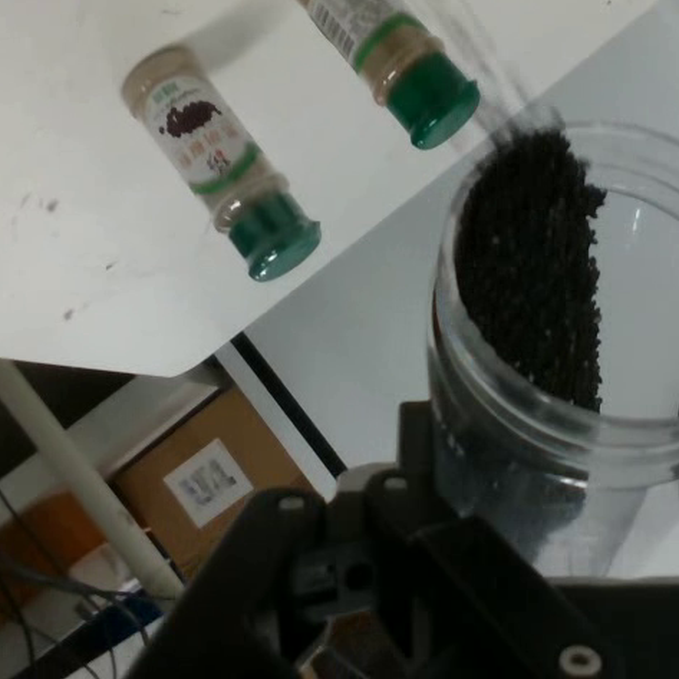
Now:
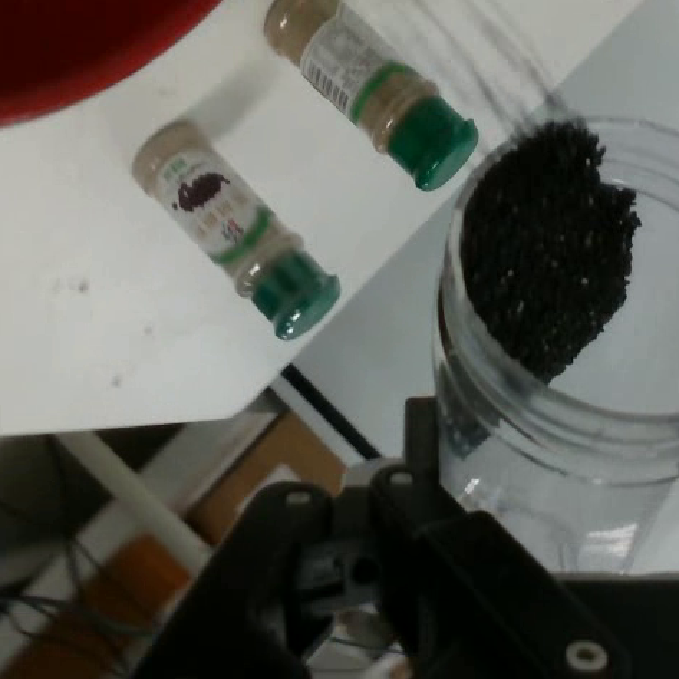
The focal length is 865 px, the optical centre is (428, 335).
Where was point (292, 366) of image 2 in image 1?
[244, 336]
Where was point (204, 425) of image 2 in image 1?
[148, 384]
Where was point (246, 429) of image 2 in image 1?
[185, 398]
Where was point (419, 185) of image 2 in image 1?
[415, 143]
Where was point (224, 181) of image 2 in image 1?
[216, 111]
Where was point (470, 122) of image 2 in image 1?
[473, 84]
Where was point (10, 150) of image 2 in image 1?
[3, 40]
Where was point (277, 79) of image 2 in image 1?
[283, 17]
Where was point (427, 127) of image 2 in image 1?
[430, 82]
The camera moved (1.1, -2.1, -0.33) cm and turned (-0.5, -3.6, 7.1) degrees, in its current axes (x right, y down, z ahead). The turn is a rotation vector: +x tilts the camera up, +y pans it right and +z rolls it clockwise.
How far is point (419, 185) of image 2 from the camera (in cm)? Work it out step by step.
Same point in image 1: (415, 143)
Lens distortion: small
With the camera's turn undone = (415, 143) rotated by (0.5, 3.6, -7.1) degrees = (445, 135)
Shift in y = 135 - 185 = -50 px
Pixels from centre = 135 - 335 = -200 px
Depth = (focal length * move down - pixels from centre * move ahead) / shift = (865 * (-2.1) - (-200) * (-0.33)) / (-50) = (-1816.5 - 66) / (-50) = -1882.5 / (-50) = 37.6 cm
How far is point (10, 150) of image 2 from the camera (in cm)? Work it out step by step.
Same point in image 1: (3, 40)
Lens distortion: small
With the camera's turn undone = (3, 40) rotated by (0.5, 3.6, -7.1) degrees = (35, 90)
Shift in y = 90 - 150 = -60 px
Pixels from centre = 90 - 335 = -245 px
Depth = (focal length * move down - pixels from centre * move ahead) / shift = (865 * (-2.1) - (-245) * (-0.33)) / (-60) = (-1816.5 - 80.85) / (-60) = -1897.35 / (-60) = 31.6 cm
